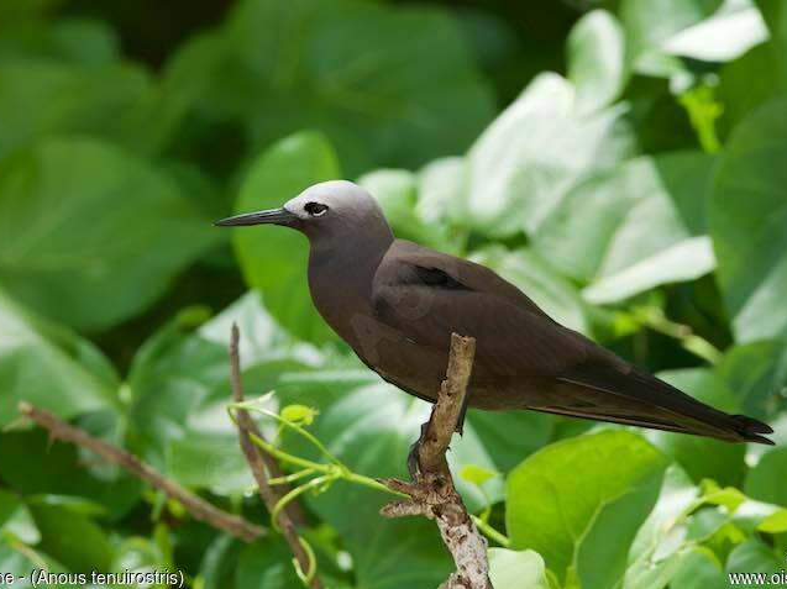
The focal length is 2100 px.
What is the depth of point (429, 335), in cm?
96.4
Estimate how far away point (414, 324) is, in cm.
95.7
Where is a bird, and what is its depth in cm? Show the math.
Pixel: (477, 304)
Edges: (220, 220), (769, 442)
Size in the image = sqrt((769 - 220)^2 + (442 - 220)^2) = 592 px
Physical size ≈ 27.3 cm
Depth = focal length * physical size / size in the image = 2100 * 27.3 / 592 = 96.8 cm
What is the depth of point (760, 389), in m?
1.433
